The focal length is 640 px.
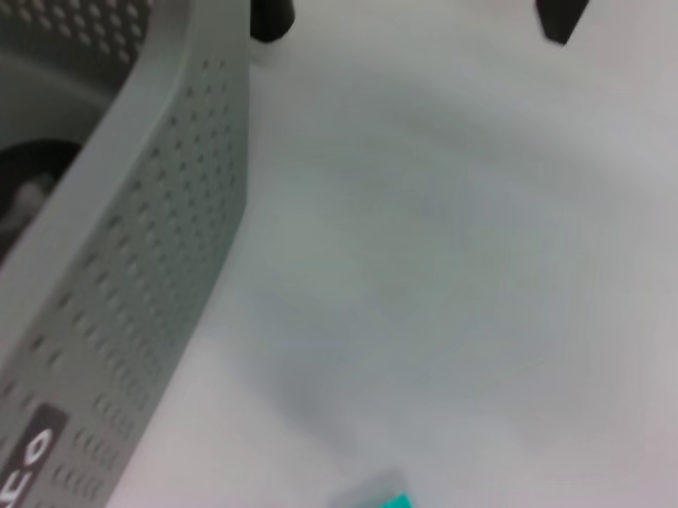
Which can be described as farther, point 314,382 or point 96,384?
point 314,382

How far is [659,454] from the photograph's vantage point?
10.62 inches

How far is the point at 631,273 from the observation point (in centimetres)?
30.4

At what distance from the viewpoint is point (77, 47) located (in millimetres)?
290

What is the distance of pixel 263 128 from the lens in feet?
1.043

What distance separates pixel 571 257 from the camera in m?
0.305

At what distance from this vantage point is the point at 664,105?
35.0cm

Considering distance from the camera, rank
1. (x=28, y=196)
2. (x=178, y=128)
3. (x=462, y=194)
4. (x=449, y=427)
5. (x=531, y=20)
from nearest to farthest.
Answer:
1. (x=178, y=128)
2. (x=28, y=196)
3. (x=449, y=427)
4. (x=462, y=194)
5. (x=531, y=20)

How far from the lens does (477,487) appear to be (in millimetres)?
257

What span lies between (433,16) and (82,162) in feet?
0.926

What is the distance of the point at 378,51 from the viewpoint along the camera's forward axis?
1.135 ft

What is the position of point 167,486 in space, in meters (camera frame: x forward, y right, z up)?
(0.246, -0.062, -0.087)

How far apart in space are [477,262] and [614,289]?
0.064 m

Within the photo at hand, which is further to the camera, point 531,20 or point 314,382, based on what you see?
point 531,20

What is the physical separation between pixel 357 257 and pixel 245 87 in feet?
0.340

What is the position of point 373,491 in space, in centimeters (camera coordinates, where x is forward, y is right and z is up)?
(25.3, 1.6, -9.1)

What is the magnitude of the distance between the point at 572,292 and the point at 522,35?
154 mm

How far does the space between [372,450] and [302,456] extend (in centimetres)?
2.8

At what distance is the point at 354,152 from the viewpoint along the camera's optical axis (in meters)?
0.317

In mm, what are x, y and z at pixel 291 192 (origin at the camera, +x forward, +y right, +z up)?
(305, -19, 31)

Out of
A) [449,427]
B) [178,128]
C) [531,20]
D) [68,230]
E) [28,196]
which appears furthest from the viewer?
[531,20]

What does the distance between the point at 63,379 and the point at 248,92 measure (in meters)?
0.117

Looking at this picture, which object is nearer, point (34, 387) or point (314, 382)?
point (34, 387)
